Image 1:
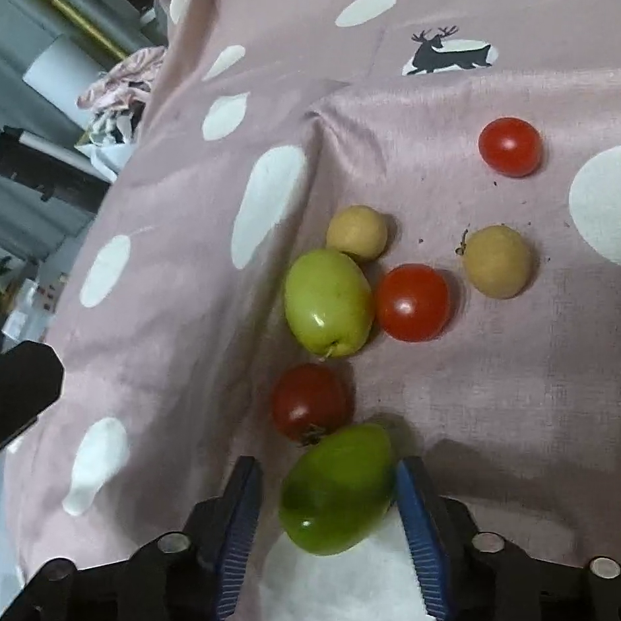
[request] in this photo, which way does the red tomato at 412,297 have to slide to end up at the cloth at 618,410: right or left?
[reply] right
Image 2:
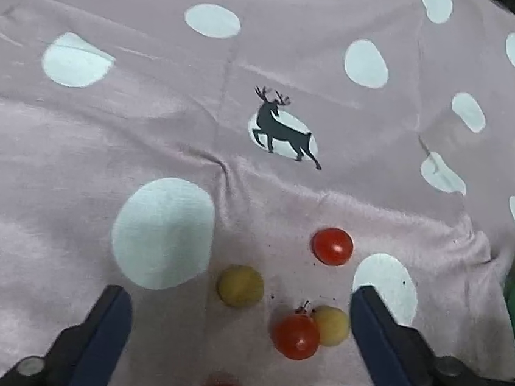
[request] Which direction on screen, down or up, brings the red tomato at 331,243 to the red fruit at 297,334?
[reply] down
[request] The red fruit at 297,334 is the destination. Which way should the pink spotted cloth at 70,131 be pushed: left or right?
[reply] right
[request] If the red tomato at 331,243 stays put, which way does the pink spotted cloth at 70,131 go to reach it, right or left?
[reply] right
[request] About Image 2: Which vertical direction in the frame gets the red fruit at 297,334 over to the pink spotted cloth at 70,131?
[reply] up
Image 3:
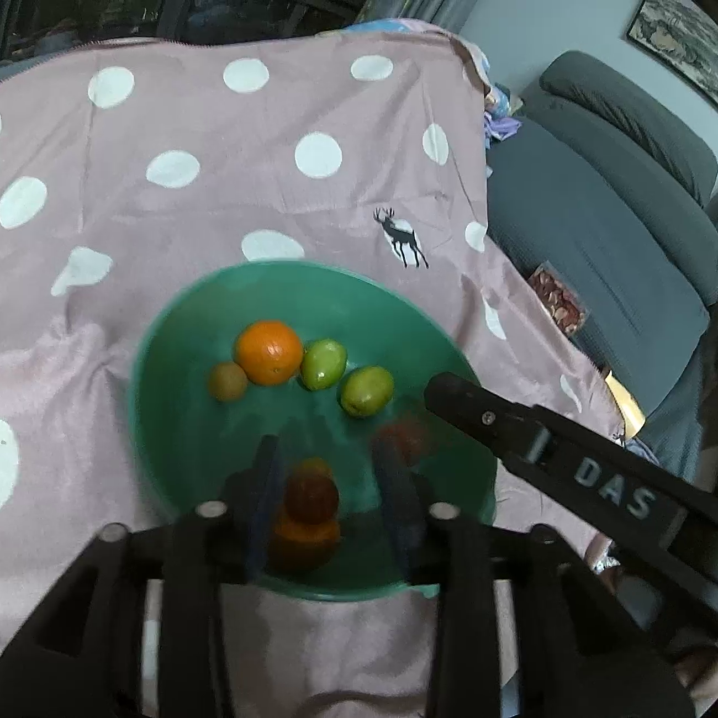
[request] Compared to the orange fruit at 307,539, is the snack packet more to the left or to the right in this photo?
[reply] right
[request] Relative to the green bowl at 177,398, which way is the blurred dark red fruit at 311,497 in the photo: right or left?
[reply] right
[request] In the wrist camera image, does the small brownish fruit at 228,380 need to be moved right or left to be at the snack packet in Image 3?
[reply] right
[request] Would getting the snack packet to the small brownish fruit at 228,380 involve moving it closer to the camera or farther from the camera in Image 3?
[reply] closer
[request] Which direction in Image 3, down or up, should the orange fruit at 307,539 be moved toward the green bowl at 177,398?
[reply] up
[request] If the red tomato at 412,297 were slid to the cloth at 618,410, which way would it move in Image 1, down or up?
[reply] down
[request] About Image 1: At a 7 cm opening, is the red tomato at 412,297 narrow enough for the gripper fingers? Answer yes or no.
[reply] yes
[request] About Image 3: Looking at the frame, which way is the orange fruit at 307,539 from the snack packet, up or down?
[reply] down
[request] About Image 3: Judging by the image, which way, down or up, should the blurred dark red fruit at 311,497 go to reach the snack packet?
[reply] up
